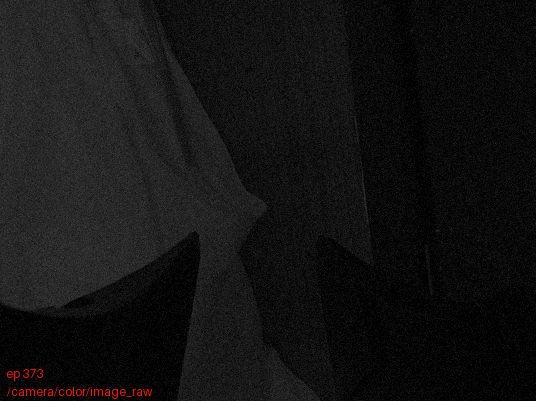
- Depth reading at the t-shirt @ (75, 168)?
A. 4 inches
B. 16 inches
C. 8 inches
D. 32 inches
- C.
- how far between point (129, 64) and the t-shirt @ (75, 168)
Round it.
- 3 inches
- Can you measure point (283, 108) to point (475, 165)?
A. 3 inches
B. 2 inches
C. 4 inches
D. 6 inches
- C.
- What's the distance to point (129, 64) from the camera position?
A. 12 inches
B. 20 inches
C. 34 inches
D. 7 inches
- D.
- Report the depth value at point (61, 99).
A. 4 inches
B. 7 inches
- B.
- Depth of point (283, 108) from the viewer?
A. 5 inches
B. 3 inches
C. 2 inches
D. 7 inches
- D.
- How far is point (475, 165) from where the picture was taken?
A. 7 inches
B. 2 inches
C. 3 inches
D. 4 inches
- A.
